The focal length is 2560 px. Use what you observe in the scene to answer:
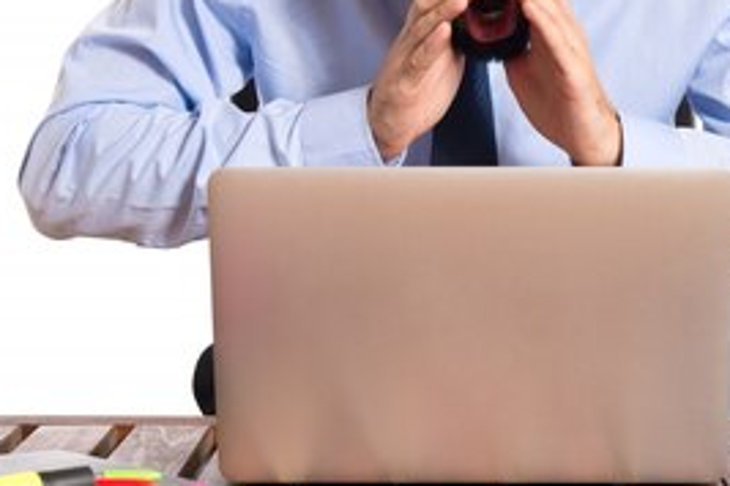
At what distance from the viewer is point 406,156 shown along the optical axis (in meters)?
3.10

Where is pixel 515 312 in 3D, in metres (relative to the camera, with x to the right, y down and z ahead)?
(0.12, 0.06, 2.03)

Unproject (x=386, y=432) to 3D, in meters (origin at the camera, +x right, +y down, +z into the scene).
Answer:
(0.02, 0.15, 2.06)

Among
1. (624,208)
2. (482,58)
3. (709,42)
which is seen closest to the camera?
(624,208)

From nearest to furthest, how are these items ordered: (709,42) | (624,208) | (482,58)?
(624,208)
(482,58)
(709,42)

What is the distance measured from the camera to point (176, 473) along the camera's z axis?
219cm

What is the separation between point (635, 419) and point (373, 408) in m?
0.21

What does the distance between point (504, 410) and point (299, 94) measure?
1.18 meters

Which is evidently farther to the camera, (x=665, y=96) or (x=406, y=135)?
(x=665, y=96)

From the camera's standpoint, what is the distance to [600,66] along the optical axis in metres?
3.19

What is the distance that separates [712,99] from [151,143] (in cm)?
71

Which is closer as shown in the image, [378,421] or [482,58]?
[378,421]

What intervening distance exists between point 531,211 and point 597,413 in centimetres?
18

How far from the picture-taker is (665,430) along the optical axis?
207 centimetres

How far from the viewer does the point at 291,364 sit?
2057 millimetres

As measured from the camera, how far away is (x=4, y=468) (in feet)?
6.68

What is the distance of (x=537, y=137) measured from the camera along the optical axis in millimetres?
3132

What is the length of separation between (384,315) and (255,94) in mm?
1260

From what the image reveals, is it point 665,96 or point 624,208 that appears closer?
point 624,208

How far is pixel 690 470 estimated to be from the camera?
2078 mm

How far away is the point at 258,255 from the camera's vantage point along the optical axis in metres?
2.04

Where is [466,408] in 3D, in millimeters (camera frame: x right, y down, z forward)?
(81, 132, 2055)
